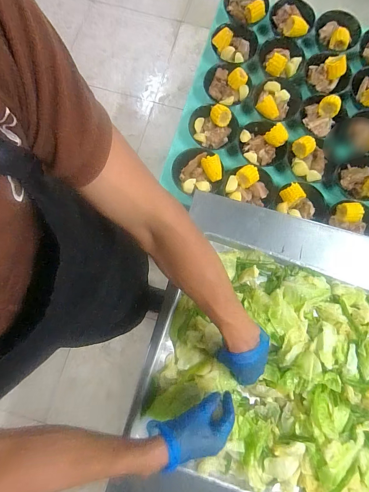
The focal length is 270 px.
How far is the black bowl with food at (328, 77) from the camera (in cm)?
81.9
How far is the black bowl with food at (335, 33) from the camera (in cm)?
82.7
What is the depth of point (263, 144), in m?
0.733
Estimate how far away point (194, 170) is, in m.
0.708
